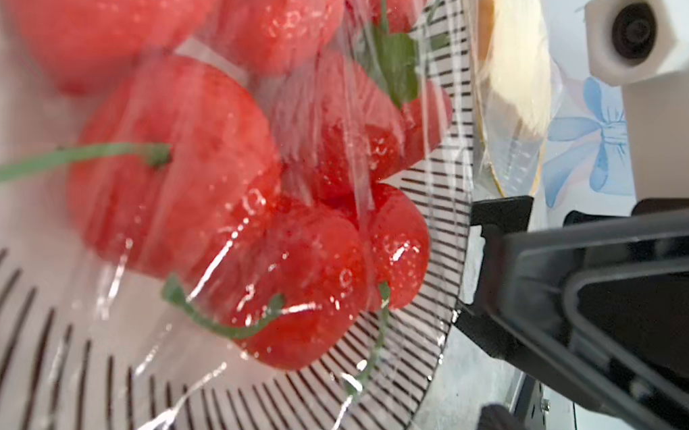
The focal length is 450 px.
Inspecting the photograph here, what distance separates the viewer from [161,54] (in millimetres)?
71

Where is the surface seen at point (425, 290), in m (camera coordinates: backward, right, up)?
(-0.170, 0.028, -0.025)

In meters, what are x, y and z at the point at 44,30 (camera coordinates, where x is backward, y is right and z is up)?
(-0.059, -0.042, 0.024)

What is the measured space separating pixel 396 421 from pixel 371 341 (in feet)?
0.077

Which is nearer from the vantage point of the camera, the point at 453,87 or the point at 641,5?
the point at 641,5

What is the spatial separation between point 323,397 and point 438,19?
0.133 meters

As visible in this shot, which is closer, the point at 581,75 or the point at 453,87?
the point at 453,87

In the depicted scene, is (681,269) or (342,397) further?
(342,397)

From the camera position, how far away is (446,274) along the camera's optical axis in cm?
17.8

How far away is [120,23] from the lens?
6.3 centimetres

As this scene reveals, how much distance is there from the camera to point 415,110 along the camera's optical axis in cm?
14.4

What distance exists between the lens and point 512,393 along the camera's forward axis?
42.2cm

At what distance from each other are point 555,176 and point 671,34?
1.649 ft

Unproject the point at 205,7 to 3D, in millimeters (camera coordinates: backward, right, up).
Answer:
(-75, -25, 34)

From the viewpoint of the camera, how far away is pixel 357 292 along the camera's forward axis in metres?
0.111

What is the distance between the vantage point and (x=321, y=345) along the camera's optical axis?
10.7cm

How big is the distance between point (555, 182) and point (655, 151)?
0.479 meters

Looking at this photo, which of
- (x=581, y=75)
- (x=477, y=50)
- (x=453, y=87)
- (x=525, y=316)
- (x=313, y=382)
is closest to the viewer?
(x=525, y=316)

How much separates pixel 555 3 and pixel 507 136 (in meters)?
0.380

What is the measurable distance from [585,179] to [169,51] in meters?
0.624

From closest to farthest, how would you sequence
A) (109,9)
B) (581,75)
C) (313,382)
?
(109,9), (313,382), (581,75)

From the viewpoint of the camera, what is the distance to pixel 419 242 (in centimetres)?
13.9

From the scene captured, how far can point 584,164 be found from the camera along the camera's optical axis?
593 mm
